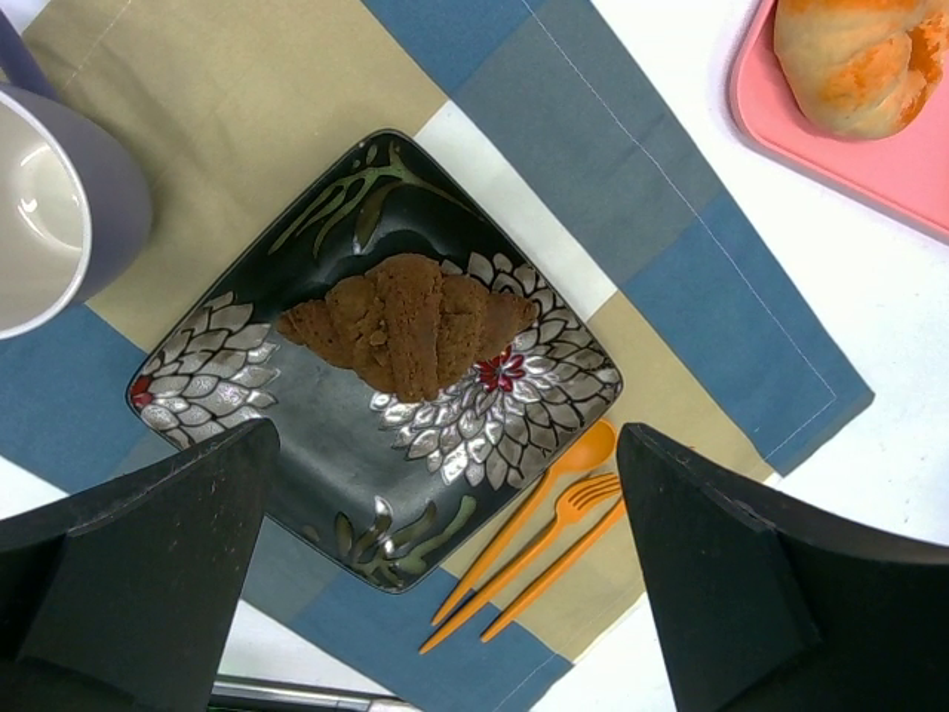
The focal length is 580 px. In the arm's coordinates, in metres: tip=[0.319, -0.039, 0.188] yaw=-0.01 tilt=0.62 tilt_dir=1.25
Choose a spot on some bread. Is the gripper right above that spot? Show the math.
Bread: at (409, 327)
Where the gripper would land: (400, 325)
Error right in the image: about 0.005 m
Error up in the image: about -0.001 m
Image right, in the arm's axes = (cos(yaw), sin(yaw)) = (cos(-0.01), sin(-0.01)) = (1.000, -0.010)
Image up, in the arm's axes = (-sin(yaw), cos(yaw)) = (0.010, 1.000)
Move = error right * image right + error up * image up = 0.005 * (1.000, -0.010) + (-0.001) * (0.010, 1.000) = (0.005, -0.001) m
Target = tip + move = (0.319, -0.039) + (0.005, -0.001) = (0.324, -0.040) m
Distance to move = sqrt(0.005^2 + (-0.001)^2) = 0.005 m
Lined up (within 0.02 m)? 0.005 < 0.02, so yes
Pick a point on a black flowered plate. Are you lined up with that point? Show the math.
Black flowered plate: at (383, 482)
Where the gripper would land: (400, 325)
Error right in the image: about -0.009 m
Error up in the image: about -0.101 m
Image right, in the arm's axes = (cos(yaw), sin(yaw)) = (cos(-0.01), sin(-0.01)) = (1.000, -0.010)
Image up, in the arm's axes = (-sin(yaw), cos(yaw)) = (0.010, 1.000)
Move = error right * image right + error up * image up = -0.009 * (1.000, -0.010) + (-0.101) * (0.010, 1.000) = (-0.010, -0.101) m
Target = tip + move = (0.319, -0.039) + (-0.010, -0.101) = (0.309, -0.140) m
Distance to move = sqrt((-0.010)^2 + (-0.101)^2) = 0.101 m
Lined up (within 0.02 m)? 0.101 >= 0.02, so no
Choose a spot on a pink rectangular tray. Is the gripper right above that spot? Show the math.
Pink rectangular tray: at (897, 174)
Where the gripper would land: (400, 325)
Error right in the image: about 0.293 m
Error up in the image: about 0.068 m
Image right, in the arm's axes = (cos(yaw), sin(yaw)) = (cos(-0.01), sin(-0.01)) = (1.000, -0.010)
Image up, in the arm's axes = (-sin(yaw), cos(yaw)) = (0.010, 1.000)
Move = error right * image right + error up * image up = 0.293 * (1.000, -0.010) + 0.068 * (0.010, 1.000) = (0.294, 0.065) m
Target = tip + move = (0.319, -0.039) + (0.294, 0.065) = (0.613, 0.026) m
Distance to move = sqrt(0.294^2 + 0.065^2) = 0.301 m
Lined up (within 0.02 m)? 0.301 >= 0.02, so no
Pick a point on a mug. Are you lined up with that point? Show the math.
Mug: at (100, 203)
Where the gripper would land: (400, 325)
Error right in the image: about -0.102 m
Error up in the image: about 0.055 m
Image right, in the arm's axes = (cos(yaw), sin(yaw)) = (cos(-0.01), sin(-0.01)) = (1.000, -0.010)
Image up, in the arm's axes = (-sin(yaw), cos(yaw)) = (0.010, 1.000)
Move = error right * image right + error up * image up = -0.102 * (1.000, -0.010) + 0.055 * (0.010, 1.000) = (-0.101, 0.056) m
Target = tip + move = (0.319, -0.039) + (-0.101, 0.056) = (0.218, 0.017) m
Distance to move = sqrt((-0.101)^2 + 0.056^2) = 0.115 m
Lined up (within 0.02 m)? 0.115 >= 0.02, so no
